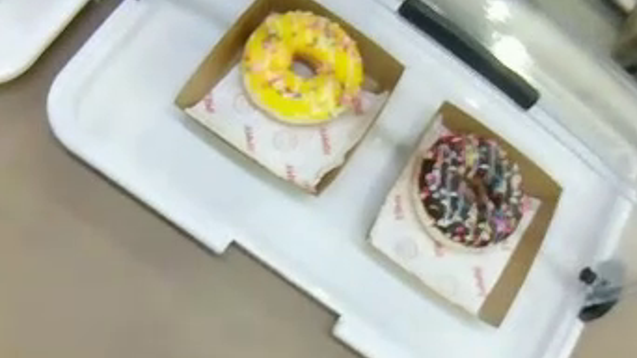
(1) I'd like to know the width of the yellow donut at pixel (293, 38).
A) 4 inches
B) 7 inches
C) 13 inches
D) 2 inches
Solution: A) 4 inches
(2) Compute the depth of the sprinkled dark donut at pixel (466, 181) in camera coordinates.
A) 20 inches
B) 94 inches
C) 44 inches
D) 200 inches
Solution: A) 20 inches
